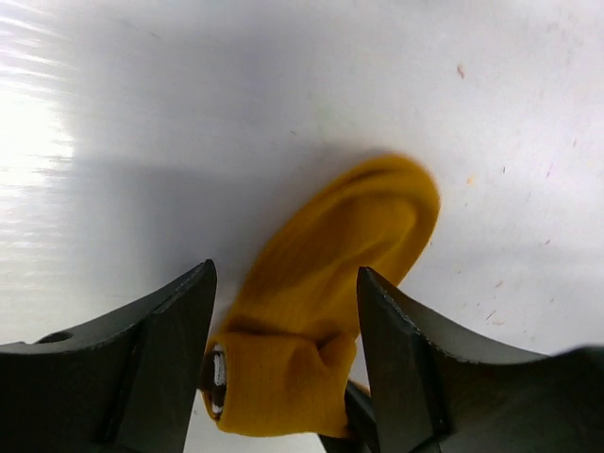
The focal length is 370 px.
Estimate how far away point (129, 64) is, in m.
0.111
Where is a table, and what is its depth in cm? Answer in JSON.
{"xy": [283, 75], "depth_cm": 12.9}
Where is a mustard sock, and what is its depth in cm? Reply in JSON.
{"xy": [340, 255], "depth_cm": 16.7}
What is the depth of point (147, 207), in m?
0.134
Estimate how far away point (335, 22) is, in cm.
12.6
